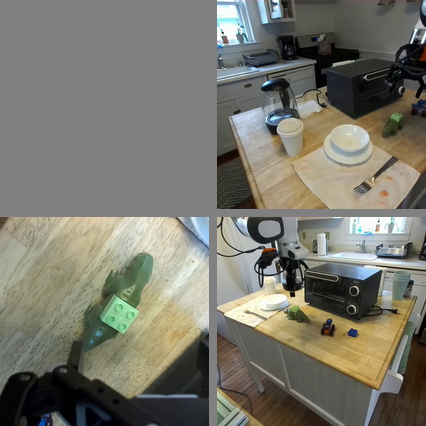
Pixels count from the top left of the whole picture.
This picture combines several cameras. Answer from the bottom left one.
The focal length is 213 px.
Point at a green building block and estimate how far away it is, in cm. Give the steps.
Location: (119, 314)
Edge pixels: (105, 306), (131, 323)
Apparent size = √((131 - 105)² + (323 - 306)²) = 31 px
Actual size ≈ 3.6 cm
Depth = focal length × actual size / apparent size = 213 × 3.6 / 31 = 24.7 cm
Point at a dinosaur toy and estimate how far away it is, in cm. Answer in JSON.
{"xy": [130, 282], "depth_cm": 25.0}
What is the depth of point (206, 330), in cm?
35.1
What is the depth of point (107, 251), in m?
0.28
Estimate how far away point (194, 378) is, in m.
0.31
